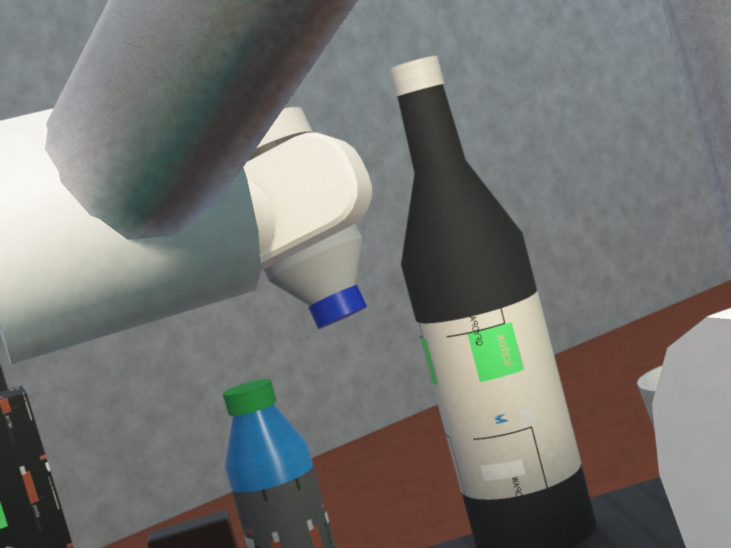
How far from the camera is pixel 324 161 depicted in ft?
1.72

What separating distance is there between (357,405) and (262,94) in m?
3.33

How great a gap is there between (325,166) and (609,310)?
3803mm

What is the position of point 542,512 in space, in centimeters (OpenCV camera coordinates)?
(10.4, 14.0, 67.1)

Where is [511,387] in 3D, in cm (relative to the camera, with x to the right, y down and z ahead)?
(8.5, 6.6, 66.3)

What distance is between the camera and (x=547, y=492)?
2.202 ft

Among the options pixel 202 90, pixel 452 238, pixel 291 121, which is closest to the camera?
pixel 202 90

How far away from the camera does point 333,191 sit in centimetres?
52.4

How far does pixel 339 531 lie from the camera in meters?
2.77

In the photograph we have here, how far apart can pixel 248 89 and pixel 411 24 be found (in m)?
3.57

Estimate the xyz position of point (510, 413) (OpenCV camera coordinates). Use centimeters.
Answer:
(8.4, 8.1, 66.4)

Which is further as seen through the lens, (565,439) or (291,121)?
(565,439)

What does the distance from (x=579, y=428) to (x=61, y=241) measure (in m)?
2.83

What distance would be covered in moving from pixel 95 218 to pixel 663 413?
0.20 meters

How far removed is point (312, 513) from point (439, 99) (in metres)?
0.26

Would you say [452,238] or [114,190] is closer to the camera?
[114,190]

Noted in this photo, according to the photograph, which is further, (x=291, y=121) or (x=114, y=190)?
(x=291, y=121)

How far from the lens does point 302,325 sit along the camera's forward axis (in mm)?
3543

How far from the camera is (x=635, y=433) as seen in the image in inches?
114.49

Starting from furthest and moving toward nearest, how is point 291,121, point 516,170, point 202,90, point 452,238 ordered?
point 516,170, point 452,238, point 291,121, point 202,90

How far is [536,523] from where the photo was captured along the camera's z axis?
67.1 cm

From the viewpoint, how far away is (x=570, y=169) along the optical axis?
414.8 centimetres

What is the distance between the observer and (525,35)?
407.0 centimetres
